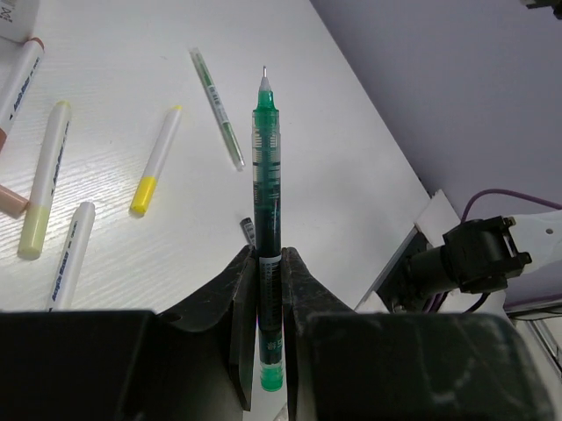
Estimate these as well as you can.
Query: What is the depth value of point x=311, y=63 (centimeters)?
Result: 58.2
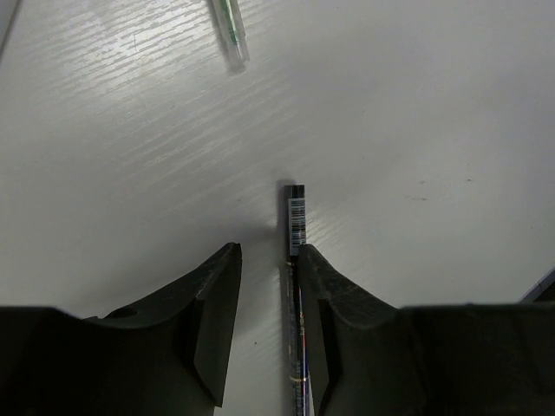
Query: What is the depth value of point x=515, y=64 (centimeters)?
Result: 20.1
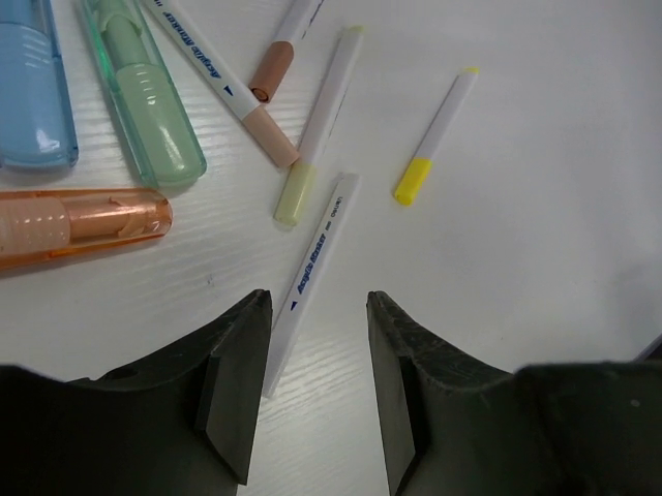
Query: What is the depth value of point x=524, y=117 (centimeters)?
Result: 32.6
